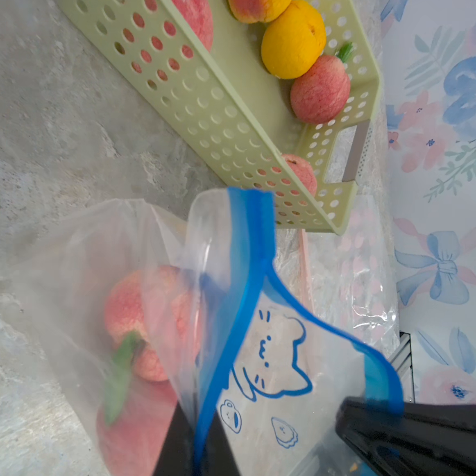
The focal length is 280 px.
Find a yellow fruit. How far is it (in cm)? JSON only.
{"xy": [294, 38], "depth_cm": 27.4}
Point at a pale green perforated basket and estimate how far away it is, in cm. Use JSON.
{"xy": [215, 94], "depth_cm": 18.7}
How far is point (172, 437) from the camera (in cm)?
7.2
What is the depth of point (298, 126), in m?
0.361
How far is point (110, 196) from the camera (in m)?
0.209
